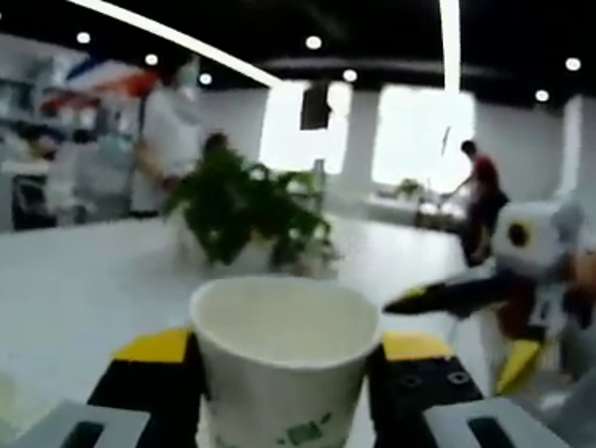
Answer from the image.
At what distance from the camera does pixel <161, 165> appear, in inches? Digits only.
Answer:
53.1
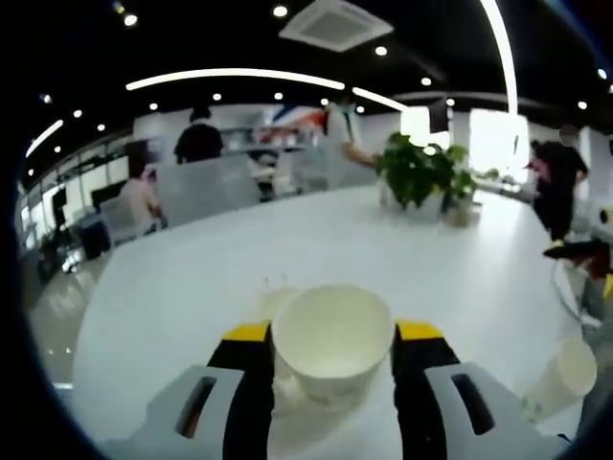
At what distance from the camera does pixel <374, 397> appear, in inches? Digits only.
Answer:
6.3
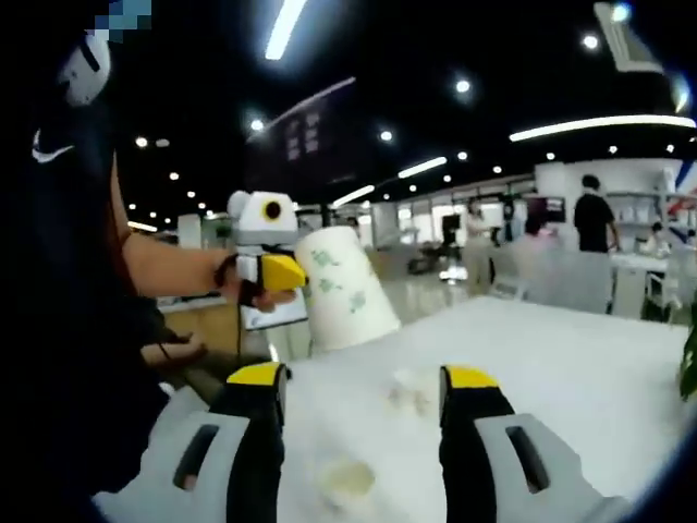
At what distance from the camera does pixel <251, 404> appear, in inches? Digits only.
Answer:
2.6
